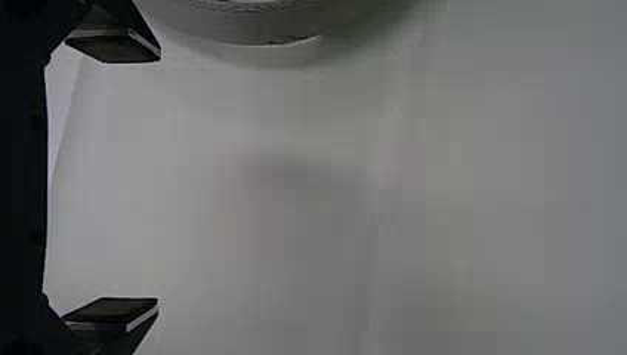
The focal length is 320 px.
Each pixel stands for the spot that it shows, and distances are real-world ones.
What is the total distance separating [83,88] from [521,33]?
34.5 cm

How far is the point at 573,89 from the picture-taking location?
243 millimetres

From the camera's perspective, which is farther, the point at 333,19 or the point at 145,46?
the point at 333,19

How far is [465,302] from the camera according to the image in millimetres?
233

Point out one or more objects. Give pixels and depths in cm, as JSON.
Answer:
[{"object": "wheel", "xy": [244, 24], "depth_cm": 20.6}]

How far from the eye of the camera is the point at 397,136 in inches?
9.49

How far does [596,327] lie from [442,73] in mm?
220

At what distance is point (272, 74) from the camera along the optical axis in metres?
0.246

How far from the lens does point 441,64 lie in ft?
0.807

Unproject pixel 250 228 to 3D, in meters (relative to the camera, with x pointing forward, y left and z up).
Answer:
(0.237, 0.048, -0.036)

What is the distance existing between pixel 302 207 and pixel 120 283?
14.7 centimetres

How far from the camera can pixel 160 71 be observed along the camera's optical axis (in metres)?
0.247

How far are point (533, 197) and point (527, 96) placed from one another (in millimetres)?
77

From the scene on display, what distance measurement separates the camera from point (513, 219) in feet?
0.777

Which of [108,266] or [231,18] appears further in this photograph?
[108,266]

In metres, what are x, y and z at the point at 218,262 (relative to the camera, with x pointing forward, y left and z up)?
(0.235, 0.072, -0.061)

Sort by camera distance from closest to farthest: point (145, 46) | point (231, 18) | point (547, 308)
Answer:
1. point (145, 46)
2. point (231, 18)
3. point (547, 308)

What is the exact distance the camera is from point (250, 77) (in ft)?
0.806
